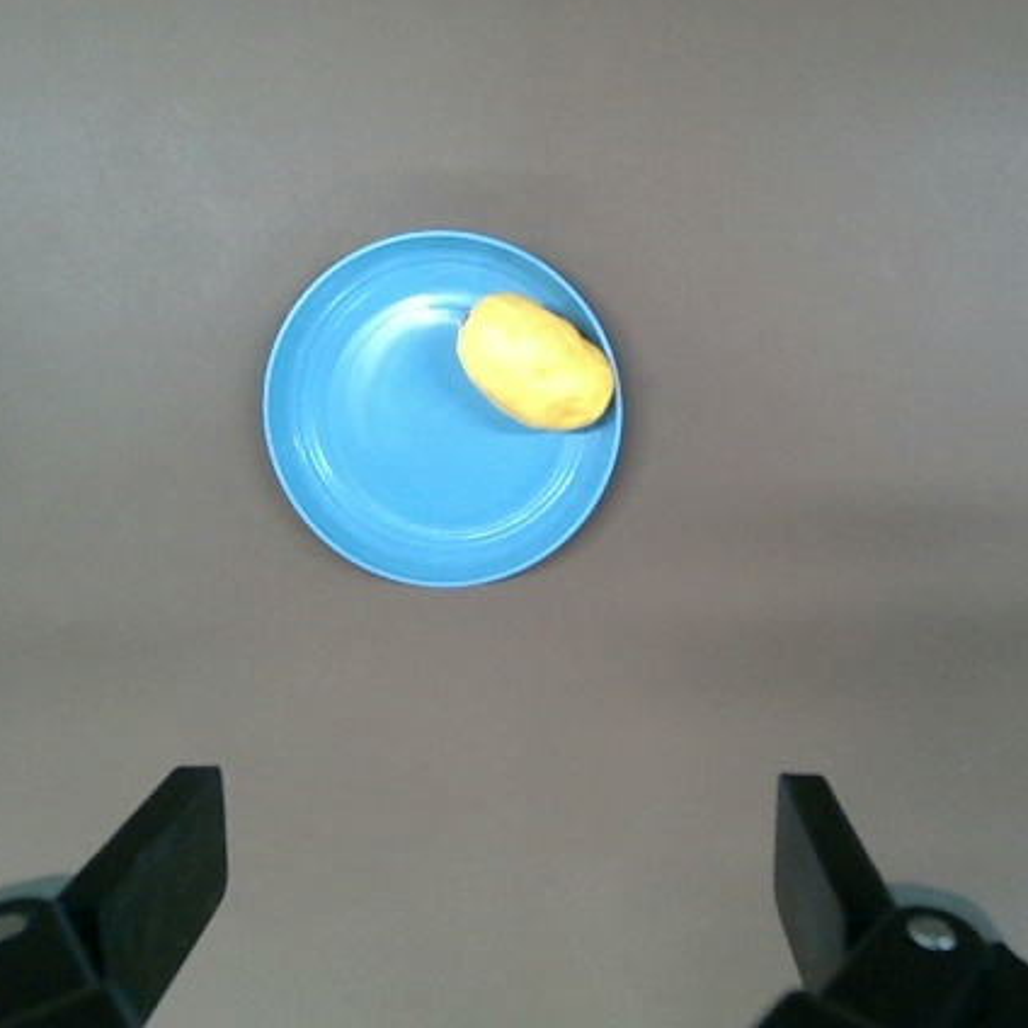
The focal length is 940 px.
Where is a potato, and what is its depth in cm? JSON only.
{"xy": [539, 360], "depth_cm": 48.6}
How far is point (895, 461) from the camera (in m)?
0.555
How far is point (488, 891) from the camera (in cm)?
58.8
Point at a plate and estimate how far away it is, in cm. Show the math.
Position in the image: (393, 459)
Edges: (442, 231), (442, 585)
Apparent size = 585 − 231 = 354 px
Actual size ≈ 20.0 cm
Distance = focal length × actual size ÷ apparent size = 940 × 20.0 ÷ 354 = 53.1 cm
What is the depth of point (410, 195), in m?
0.529
